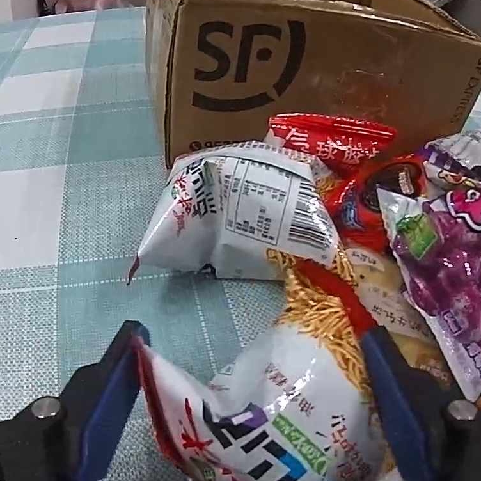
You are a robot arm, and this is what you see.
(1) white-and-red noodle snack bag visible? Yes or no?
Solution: Yes.
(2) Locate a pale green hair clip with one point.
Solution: I can't find the pale green hair clip in this picture.
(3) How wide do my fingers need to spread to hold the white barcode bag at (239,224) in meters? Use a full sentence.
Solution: From the image, the width of the white barcode bag at (239,224) is estimated at 0.078 m.
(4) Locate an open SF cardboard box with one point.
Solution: (330,84)
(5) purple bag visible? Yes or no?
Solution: Yes.
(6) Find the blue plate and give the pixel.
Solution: I can't see the blue plate here.
